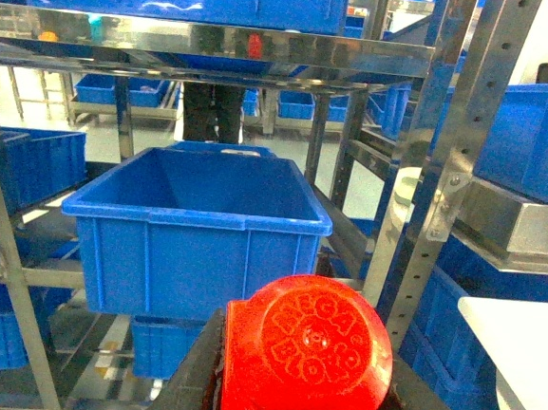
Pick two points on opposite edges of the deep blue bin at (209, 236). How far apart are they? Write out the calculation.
Real span ~ 31.6 cm
Endpoints: (78, 228), (318, 243)
Apparent span = sqrt((318 - 78)**2 + (243 - 228)**2) = 240 px
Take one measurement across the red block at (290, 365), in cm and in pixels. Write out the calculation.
Real span ~ 2.9 cm
Endpoints: (225, 365), (391, 365)
Apparent span = 391 - 225 = 166 px
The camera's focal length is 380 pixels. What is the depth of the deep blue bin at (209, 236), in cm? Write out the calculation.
Depth = focal length * real span / apparent span = 380 * 31.6 / 240 = 50.0 cm
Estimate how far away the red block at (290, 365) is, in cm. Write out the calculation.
Depth = focal length * real span / apparent span = 380 * 2.9 / 166 = 6.6 cm
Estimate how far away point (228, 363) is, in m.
0.071
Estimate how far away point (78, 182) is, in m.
1.282
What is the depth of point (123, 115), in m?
1.262
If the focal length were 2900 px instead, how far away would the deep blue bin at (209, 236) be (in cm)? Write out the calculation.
Depth = focal length * real span / apparent span = 2900 * 31.6 / 240 = 381.8 cm
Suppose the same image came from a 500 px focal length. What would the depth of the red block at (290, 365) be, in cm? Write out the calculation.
Depth = focal length * real span / apparent span = 500 * 2.9 / 166 = 8.7 cm
